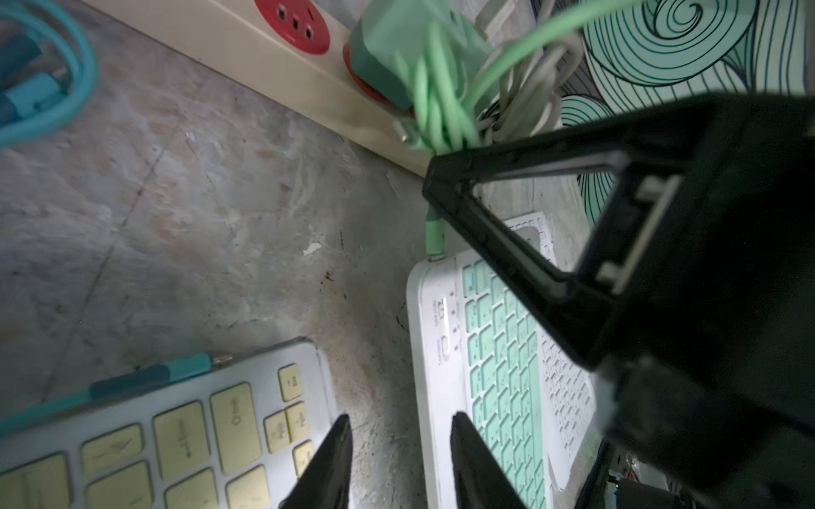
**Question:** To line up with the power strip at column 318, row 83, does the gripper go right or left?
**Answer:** left

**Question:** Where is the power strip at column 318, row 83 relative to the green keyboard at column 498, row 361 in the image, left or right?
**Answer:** left

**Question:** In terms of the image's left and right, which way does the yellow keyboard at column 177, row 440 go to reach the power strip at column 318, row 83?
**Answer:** right

